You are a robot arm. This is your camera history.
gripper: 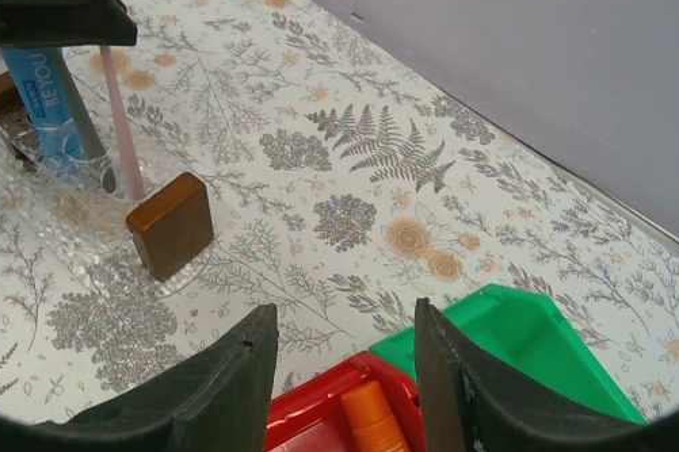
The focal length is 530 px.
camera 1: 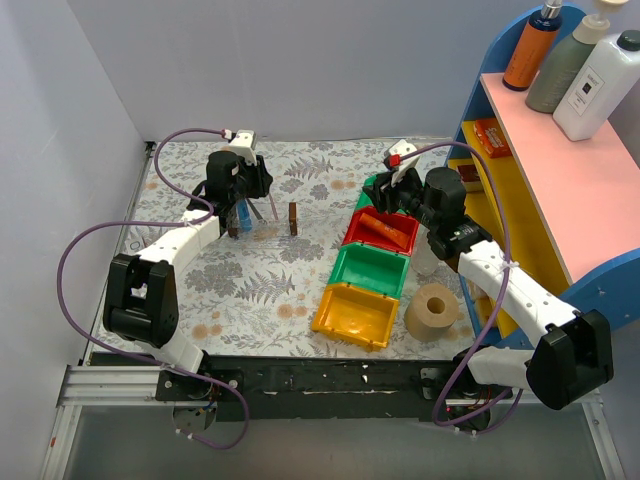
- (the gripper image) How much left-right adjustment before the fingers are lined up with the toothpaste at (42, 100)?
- left: 22.5 cm
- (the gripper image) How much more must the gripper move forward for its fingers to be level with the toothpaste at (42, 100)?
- 24.9 cm
